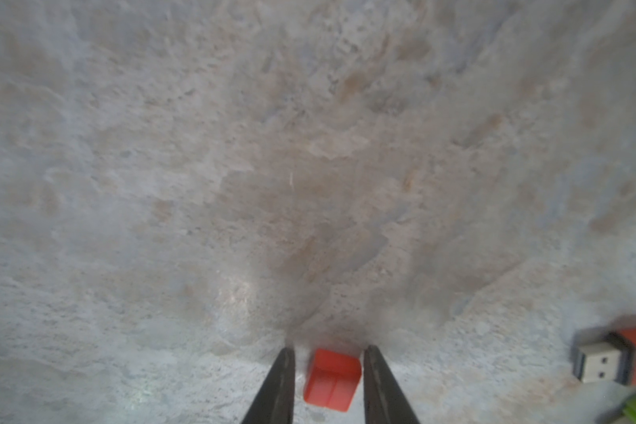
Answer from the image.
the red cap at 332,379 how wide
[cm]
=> Around 1.7 centimeters across.
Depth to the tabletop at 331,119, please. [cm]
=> Estimated at 7.4 centimeters.
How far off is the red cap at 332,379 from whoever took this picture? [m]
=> Approximately 0.090 meters.
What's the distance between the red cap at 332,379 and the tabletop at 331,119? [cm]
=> Straight line: 7.8 centimeters.
